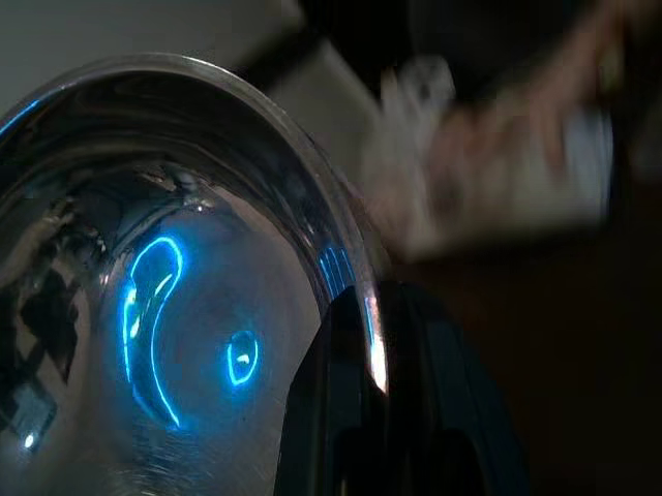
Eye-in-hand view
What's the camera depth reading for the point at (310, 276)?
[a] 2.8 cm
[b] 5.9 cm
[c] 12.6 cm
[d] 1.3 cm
c
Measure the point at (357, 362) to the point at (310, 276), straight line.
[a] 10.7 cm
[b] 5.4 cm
b
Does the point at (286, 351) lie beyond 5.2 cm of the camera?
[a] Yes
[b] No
a
